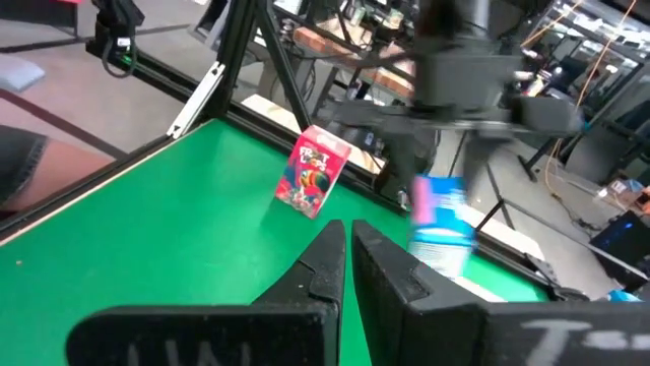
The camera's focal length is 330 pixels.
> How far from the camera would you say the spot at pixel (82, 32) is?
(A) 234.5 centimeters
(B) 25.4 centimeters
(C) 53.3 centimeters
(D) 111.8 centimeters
A
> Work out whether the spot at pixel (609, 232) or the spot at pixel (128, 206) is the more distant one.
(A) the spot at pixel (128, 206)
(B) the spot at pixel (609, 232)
B
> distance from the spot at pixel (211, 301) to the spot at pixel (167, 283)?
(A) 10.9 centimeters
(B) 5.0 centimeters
B
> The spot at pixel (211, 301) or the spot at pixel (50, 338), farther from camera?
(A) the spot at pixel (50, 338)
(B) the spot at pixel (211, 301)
B
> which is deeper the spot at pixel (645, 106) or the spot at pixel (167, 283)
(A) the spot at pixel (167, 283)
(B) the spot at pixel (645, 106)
B
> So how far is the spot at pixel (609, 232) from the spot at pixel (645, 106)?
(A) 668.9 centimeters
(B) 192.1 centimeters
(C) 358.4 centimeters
B
